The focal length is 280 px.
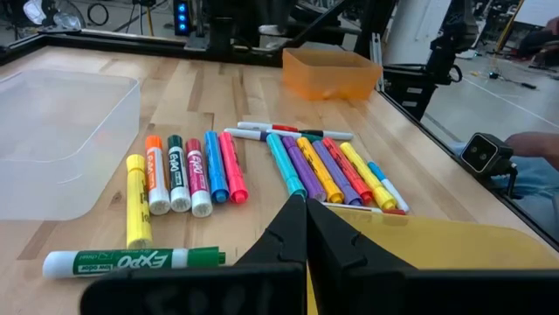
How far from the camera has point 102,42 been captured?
654mm

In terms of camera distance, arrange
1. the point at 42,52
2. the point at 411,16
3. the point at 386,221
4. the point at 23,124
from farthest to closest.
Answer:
the point at 411,16 → the point at 42,52 → the point at 23,124 → the point at 386,221

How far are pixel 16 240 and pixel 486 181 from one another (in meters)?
0.531

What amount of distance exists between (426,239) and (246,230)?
0.153 m

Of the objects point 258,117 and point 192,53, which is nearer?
point 258,117

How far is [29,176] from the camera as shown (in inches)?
8.33

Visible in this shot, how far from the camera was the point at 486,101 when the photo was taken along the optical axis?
3.265 m

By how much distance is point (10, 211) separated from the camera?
23.0cm

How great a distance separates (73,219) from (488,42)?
17.223 feet

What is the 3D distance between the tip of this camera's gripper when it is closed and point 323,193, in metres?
0.196

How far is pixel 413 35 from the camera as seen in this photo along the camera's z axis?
10.998 feet

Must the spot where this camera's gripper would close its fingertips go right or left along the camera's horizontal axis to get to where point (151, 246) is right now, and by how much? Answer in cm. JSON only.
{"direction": "left", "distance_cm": 11.7}

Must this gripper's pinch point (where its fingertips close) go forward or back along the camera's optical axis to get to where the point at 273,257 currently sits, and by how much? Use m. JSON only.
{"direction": "back", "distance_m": 0.048}

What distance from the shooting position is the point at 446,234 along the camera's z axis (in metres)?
0.210

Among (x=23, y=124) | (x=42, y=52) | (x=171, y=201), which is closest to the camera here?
(x=171, y=201)

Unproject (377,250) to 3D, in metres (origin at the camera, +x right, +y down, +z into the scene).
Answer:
(0.022, 0.021, 0.065)

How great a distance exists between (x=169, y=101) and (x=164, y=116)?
0.205 ft

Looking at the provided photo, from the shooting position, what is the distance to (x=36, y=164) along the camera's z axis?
0.207 metres

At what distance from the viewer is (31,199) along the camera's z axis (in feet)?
0.739

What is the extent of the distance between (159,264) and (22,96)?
1.001 ft

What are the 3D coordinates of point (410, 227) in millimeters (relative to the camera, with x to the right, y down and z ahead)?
(94, 49, 207)

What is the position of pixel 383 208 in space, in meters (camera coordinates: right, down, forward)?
(0.109, 0.052, 0.302)

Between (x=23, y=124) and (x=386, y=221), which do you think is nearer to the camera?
(x=386, y=221)

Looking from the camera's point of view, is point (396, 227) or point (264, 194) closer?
point (396, 227)

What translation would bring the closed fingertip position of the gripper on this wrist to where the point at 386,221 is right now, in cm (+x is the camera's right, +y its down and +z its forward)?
(6.5, 2.5, 9.4)

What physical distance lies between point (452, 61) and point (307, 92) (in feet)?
1.678

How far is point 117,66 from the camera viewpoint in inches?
22.93
